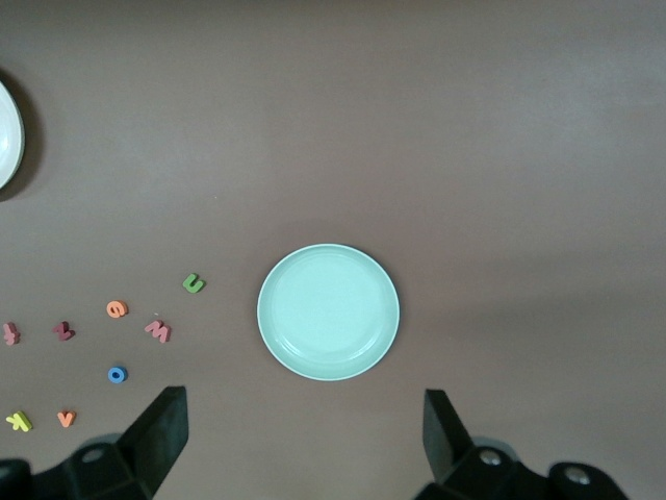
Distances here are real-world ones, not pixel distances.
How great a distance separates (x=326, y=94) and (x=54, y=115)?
382mm

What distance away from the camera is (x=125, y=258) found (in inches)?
23.12

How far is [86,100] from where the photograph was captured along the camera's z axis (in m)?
0.554

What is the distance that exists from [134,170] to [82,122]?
9.7 cm

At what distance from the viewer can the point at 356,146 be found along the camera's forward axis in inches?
21.67

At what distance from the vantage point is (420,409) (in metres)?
0.603

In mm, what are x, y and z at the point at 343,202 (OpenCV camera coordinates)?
(12, -68, 563)

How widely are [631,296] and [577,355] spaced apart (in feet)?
0.368

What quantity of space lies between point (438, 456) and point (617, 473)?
67.2 centimetres

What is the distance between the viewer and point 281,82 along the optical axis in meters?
0.541

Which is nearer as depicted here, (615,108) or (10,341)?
(615,108)

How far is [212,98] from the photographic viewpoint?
548 mm

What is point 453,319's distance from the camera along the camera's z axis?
58.1 centimetres

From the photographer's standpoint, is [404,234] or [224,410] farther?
[224,410]

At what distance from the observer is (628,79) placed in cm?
52.5

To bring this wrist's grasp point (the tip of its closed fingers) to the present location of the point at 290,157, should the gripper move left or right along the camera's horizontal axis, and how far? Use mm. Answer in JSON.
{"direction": "left", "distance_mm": 51}

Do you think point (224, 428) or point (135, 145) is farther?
point (224, 428)

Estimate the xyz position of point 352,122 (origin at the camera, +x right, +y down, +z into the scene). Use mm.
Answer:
(23, -175, 546)

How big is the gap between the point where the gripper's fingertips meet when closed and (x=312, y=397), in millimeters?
473

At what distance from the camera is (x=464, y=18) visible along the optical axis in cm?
52.1

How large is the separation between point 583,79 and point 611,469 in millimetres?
567

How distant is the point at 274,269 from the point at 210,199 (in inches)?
5.33

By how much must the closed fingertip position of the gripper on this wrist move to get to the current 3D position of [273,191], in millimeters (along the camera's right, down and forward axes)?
(-76, -144, 400)

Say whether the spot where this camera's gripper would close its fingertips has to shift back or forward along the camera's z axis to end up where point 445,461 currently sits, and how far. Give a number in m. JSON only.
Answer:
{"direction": "back", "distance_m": 0.044}

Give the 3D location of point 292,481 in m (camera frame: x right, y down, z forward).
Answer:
(-0.067, 0.363, 0.631)
